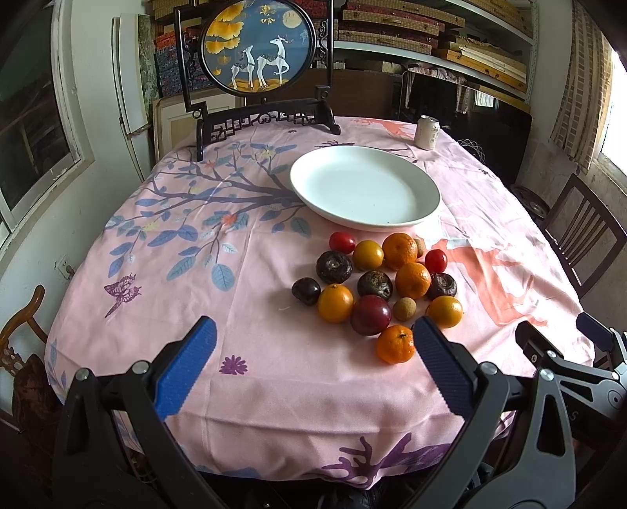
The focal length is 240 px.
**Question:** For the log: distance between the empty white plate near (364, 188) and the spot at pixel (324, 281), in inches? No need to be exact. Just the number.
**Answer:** 8

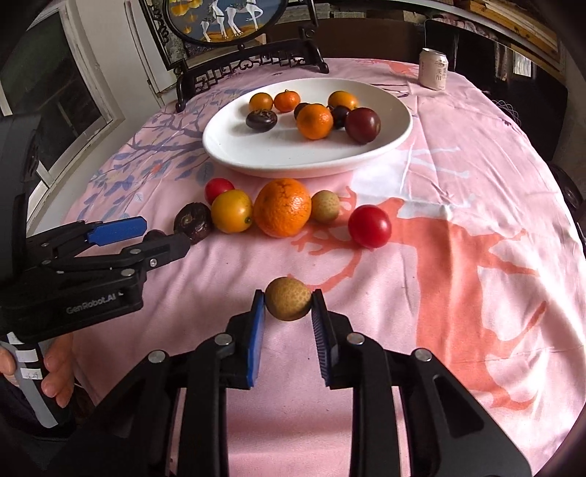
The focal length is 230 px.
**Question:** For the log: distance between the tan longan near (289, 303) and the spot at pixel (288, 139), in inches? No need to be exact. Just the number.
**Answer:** 8

